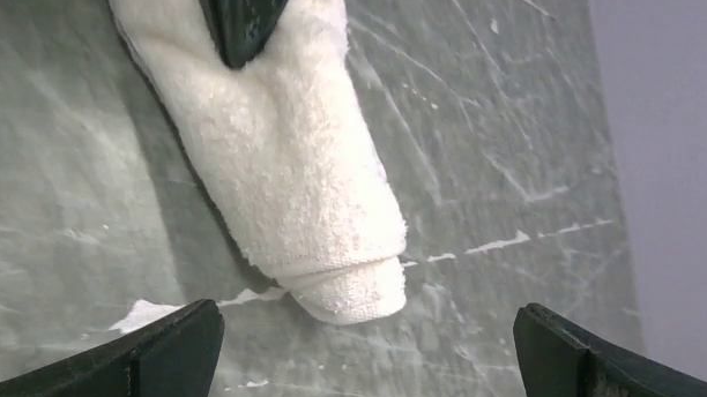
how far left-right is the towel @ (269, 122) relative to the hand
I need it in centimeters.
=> I'd say 4 centimeters to the left.
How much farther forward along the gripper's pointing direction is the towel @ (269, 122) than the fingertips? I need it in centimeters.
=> Around 7 centimeters forward.
